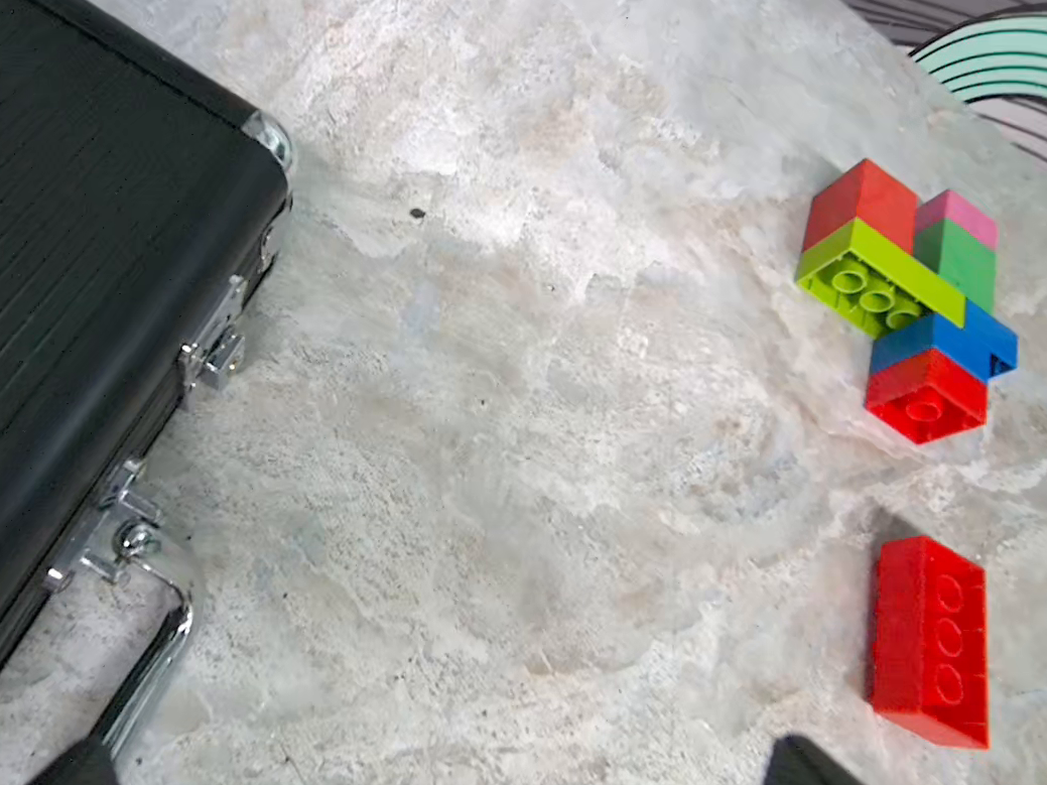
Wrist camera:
In terms of width, is the long red brick near (933, 644) smaller than 3 cm? Write 1 for yes and 0 for no. 0
In the image, should the long red brick near (933, 644) move up or down to reach the joined bricks? up
